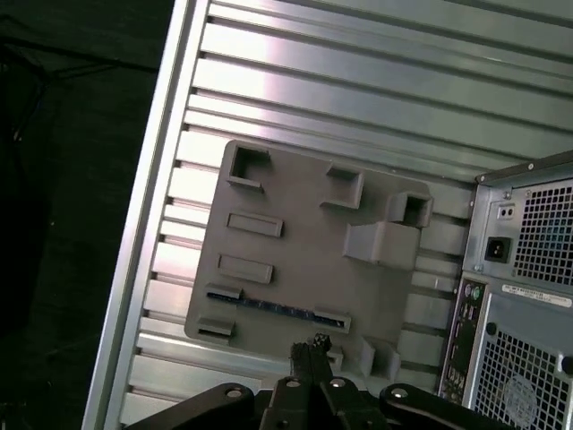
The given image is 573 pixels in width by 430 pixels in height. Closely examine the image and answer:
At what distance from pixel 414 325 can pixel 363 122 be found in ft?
0.726

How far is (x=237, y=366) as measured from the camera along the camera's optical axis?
0.365 meters

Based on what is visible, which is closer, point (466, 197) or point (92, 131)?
point (466, 197)

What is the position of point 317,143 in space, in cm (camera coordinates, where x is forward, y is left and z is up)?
(37.3, -3.4, 8.0)

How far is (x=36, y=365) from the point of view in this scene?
1.136m

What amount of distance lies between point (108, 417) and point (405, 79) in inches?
18.49

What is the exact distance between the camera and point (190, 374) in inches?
14.32

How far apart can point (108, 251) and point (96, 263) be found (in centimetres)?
5.8

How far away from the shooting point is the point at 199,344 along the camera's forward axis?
0.365 metres

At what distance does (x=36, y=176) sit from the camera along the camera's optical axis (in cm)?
116.5

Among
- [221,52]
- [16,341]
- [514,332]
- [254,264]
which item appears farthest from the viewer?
[16,341]

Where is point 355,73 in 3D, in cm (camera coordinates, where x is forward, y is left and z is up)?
(37.7, -7.5, 15.6)

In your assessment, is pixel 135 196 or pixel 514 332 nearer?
pixel 514 332

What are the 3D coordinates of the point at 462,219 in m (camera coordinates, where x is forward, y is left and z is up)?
(0.377, -0.189, 0.001)

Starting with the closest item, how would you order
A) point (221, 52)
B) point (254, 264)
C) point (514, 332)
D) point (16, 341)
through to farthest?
point (514, 332), point (254, 264), point (221, 52), point (16, 341)

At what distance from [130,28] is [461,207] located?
1256 mm

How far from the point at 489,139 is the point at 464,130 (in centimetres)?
2.9

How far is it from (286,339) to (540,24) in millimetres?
435

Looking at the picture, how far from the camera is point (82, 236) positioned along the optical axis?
3.784ft

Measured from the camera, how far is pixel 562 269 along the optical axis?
0.849 ft

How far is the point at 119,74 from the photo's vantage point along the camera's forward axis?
1178 mm

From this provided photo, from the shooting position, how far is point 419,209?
34.5 centimetres

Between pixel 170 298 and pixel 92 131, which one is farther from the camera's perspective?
pixel 92 131
